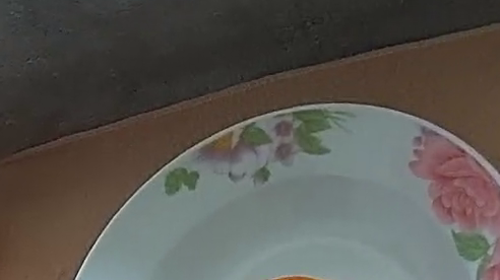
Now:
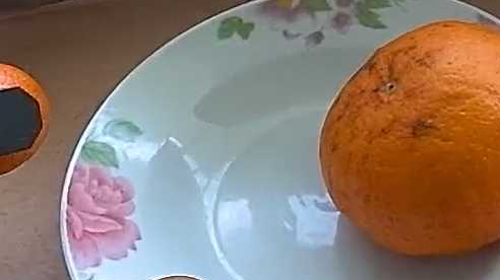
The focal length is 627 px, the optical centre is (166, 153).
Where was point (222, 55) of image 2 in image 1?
[173, 211]
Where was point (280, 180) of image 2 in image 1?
out of view
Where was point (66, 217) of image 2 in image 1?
out of view
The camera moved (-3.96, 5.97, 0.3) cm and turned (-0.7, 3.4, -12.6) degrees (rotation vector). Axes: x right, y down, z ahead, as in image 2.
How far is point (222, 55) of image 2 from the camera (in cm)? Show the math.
Same point in image 1: (173, 211)
Lens distortion: small
Without the rotation = (173, 211) rotated by (0.7, -3.4, 12.6) degrees = (124, 199)
Disparity in y = 199 − 55 = 144 px
Pixels from centre = 199 − 153 = 46 px
Depth = (focal length × move down − pixels from centre × move ahead) ÷ disparity = (627 × 5.97 − 46 × 0.3) ÷ 144 = (3743.19 − 13.8) ÷ 144 = 3729.39 ÷ 144 = 25.9 cm
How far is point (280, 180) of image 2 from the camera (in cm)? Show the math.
Same point in image 1: out of view, so can't triangulate
Depth ≈ 22.6 cm
